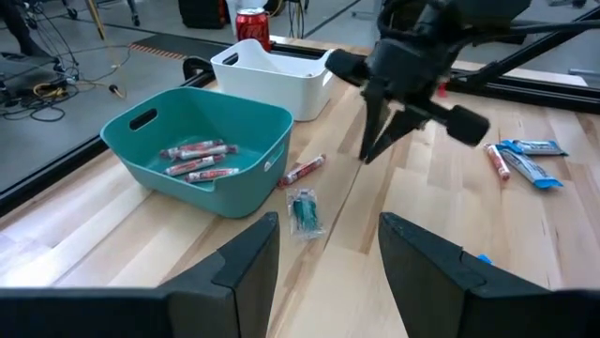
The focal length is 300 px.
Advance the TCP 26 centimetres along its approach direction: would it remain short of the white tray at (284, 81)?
yes
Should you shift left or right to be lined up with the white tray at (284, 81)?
left
